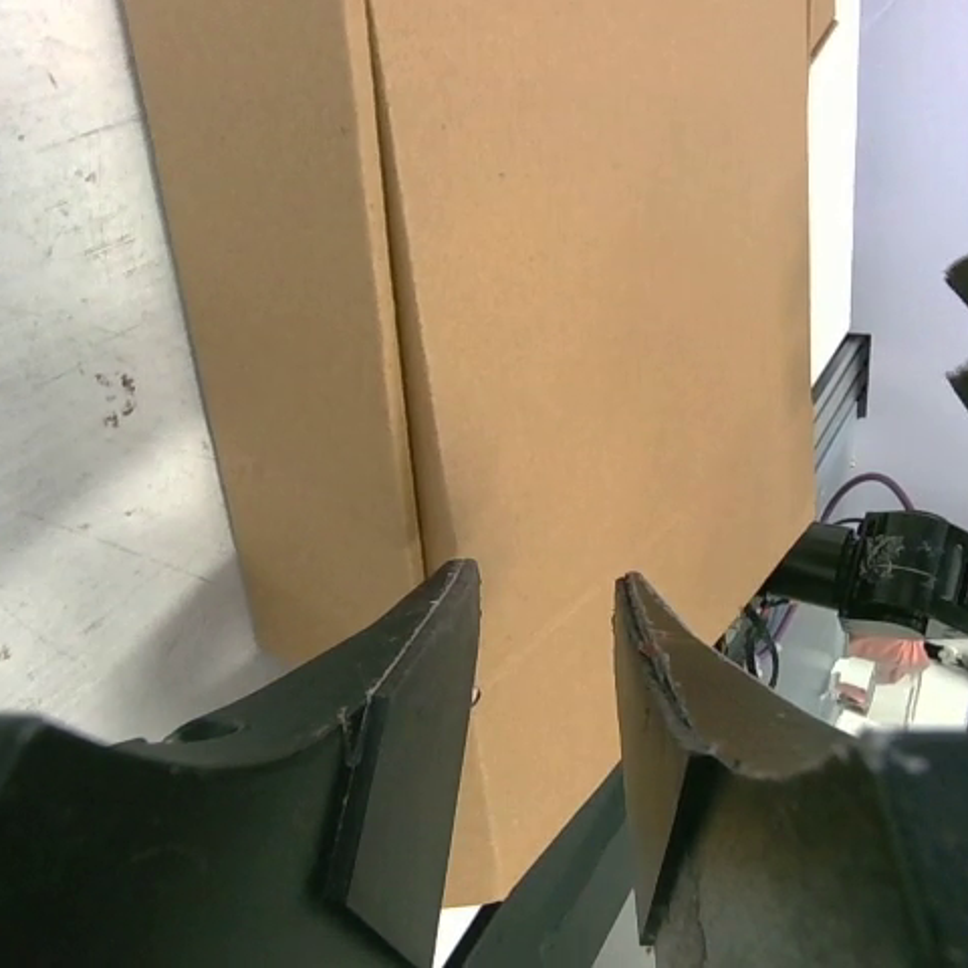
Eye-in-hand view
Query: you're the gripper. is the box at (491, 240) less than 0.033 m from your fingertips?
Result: no
